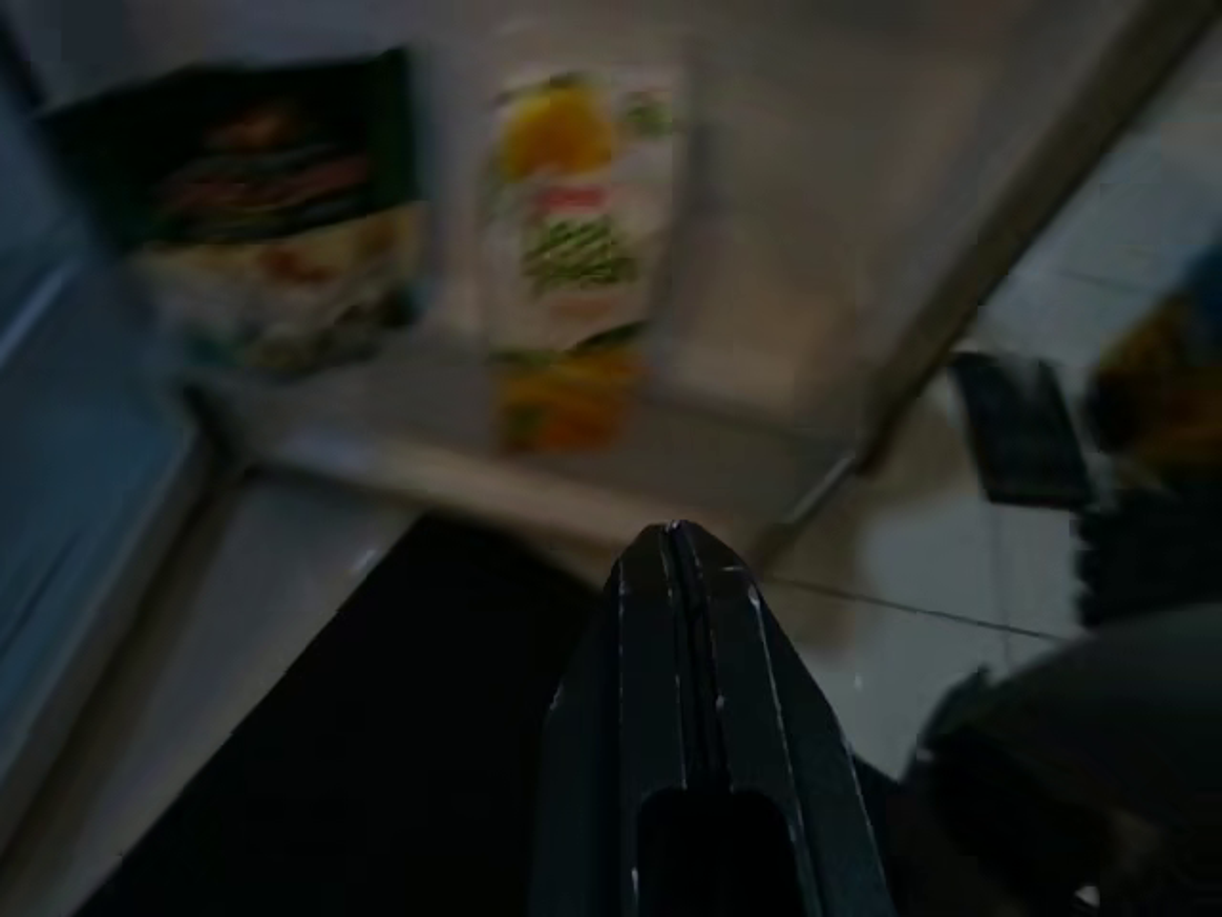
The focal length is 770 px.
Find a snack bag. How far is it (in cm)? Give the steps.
Pixel: (256, 190)
Edge pixels: (113, 234), (419, 202)
Size in the image = √((419 − 113)² + (234 − 202)²) = 308 px
Physical size ≈ 14.9 cm
Distance = focal length × physical size ÷ size in the image = 770 × 14.9 ÷ 308 = 37.2 cm
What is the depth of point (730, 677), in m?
0.075
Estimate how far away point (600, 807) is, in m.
0.068
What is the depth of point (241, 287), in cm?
40.2
